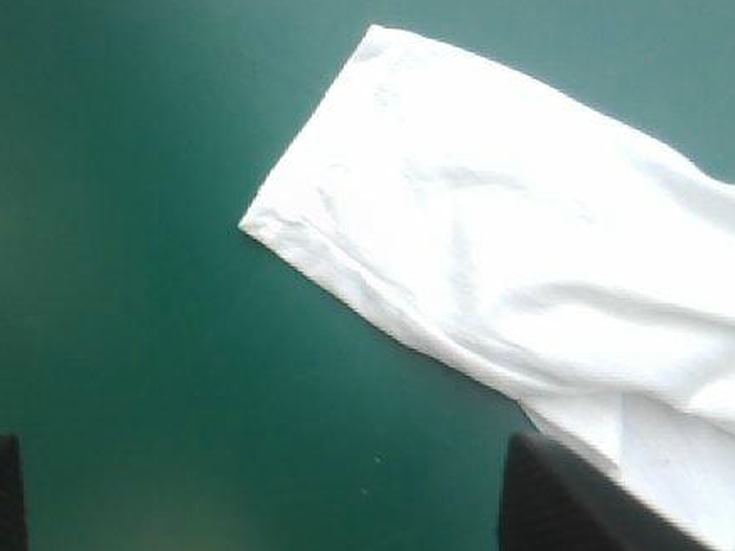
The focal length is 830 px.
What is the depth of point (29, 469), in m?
0.36
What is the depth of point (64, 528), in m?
0.35
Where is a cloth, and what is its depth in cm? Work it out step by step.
Pixel: (533, 243)
Edges: (522, 406), (687, 159)
Size in pixels = sqrt((687 - 522)^2 + (406 - 159)^2) = 297 px
True size ≈ 11.4 cm
Distance = focal length * true size / size in pixels = 830 * 11.4 / 297 = 31.9 cm
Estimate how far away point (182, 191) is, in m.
0.37
